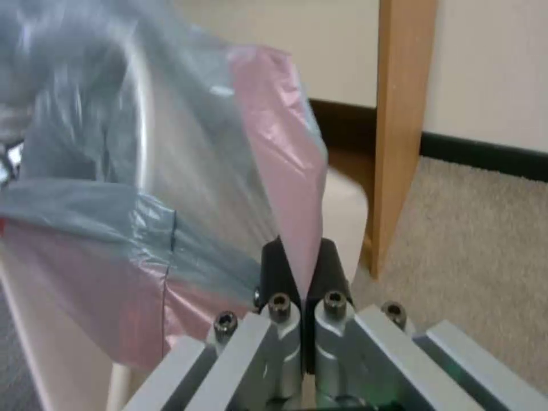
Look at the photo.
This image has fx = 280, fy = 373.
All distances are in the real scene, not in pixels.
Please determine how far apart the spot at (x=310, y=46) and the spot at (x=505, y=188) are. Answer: 56.6 cm
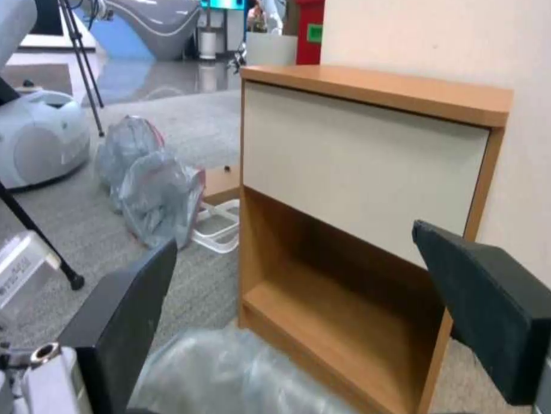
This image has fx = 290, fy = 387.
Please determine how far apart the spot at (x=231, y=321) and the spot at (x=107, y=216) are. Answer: 61.4 cm
